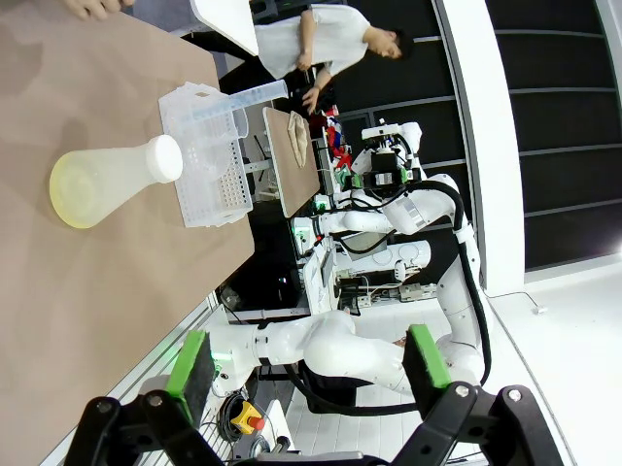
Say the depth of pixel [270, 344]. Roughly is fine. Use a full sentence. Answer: The distance between the lens and pixel [270, 344] is 0.8 m.
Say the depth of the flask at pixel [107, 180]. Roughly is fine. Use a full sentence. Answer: The distance between the lens and the flask at pixel [107, 180] is 0.4 m.
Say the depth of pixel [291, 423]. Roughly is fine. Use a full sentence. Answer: The distance between the lens and pixel [291, 423] is 3.1 m.
